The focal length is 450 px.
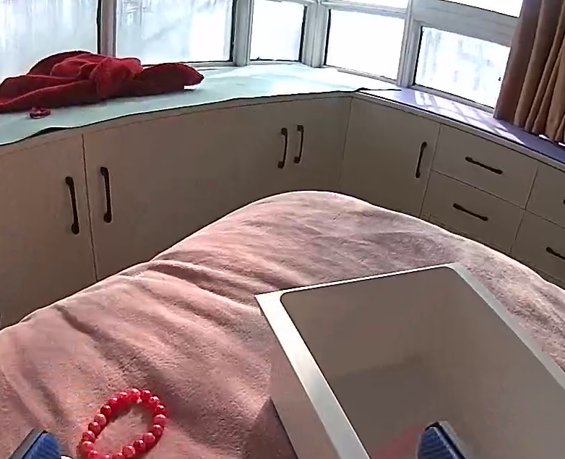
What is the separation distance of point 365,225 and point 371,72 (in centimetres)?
186.6

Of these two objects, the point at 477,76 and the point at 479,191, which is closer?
the point at 479,191

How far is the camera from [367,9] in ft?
6.83

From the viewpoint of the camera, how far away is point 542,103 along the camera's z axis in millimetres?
1523

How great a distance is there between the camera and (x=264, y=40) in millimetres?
2096

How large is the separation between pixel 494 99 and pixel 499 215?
30.74 inches

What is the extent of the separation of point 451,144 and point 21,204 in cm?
128.4

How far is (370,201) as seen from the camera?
1678mm

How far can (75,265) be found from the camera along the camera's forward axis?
0.93 meters

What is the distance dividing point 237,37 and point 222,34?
7.0 cm

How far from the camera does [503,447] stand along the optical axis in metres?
0.28

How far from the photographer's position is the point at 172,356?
36.8 centimetres

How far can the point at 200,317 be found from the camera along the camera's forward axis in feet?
1.37

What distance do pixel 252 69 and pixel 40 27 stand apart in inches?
36.07

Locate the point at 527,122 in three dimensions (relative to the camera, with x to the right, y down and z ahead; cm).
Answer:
(100.7, -47.4, 160.5)

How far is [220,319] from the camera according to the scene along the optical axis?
41.7 centimetres

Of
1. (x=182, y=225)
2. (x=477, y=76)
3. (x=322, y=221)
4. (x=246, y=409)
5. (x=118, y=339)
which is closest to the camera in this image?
(x=246, y=409)

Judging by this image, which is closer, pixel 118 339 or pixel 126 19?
pixel 118 339

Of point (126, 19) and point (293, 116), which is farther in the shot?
point (126, 19)

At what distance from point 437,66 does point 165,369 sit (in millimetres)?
2058

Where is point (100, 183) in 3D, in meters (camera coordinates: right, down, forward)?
(-0.394, -0.109, 0.913)

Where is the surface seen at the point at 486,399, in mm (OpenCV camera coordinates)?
(166, 128, 309)

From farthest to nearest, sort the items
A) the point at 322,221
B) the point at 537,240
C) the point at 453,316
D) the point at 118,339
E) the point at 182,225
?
the point at 537,240, the point at 182,225, the point at 322,221, the point at 118,339, the point at 453,316
